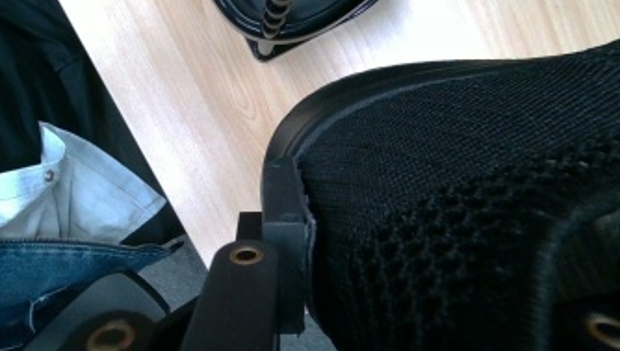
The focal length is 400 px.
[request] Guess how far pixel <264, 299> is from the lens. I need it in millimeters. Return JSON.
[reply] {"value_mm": 64}
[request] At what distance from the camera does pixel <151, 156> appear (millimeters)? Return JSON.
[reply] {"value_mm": 405}
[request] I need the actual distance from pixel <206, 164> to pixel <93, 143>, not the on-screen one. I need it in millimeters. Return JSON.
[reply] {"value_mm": 143}
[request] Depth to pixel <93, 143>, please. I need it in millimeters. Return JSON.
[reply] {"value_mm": 440}
